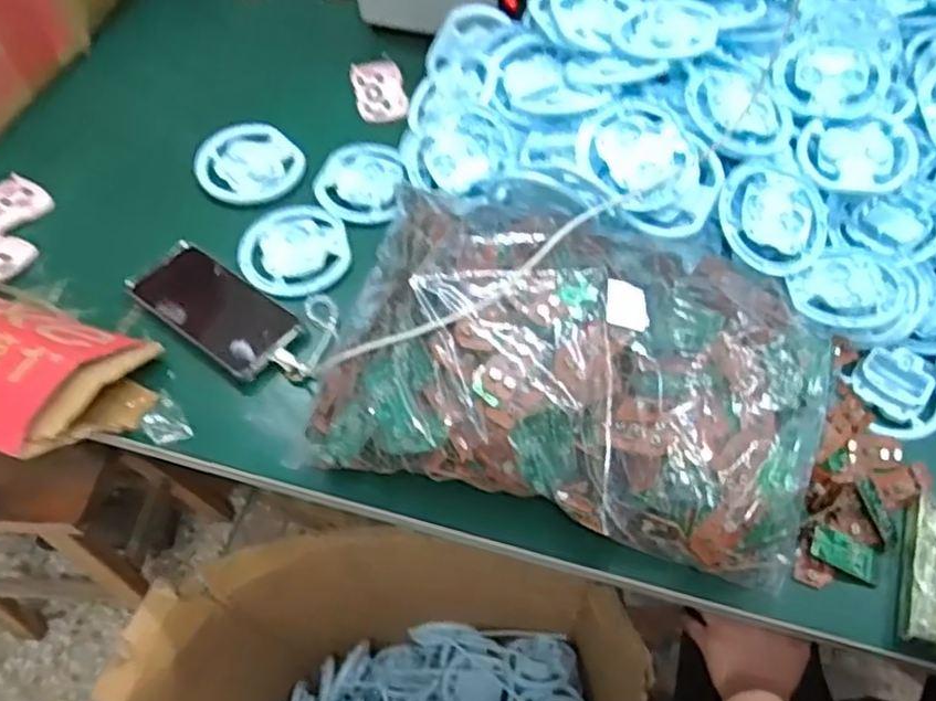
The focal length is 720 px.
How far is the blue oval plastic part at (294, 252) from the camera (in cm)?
70.3
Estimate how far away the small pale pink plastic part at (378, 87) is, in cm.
83.0
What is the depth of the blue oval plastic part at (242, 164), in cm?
75.4
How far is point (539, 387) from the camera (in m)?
0.536
